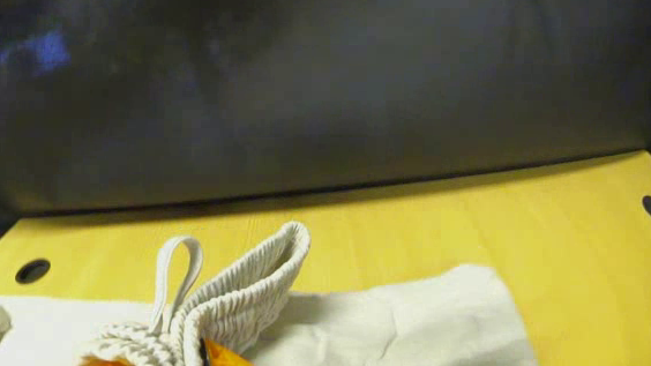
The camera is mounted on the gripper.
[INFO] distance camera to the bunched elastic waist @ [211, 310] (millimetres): 147
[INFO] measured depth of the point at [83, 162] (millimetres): 380
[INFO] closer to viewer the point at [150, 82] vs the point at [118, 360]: point at [118, 360]
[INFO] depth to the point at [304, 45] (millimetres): 352
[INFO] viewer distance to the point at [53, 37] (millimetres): 282
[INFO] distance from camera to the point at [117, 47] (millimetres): 310
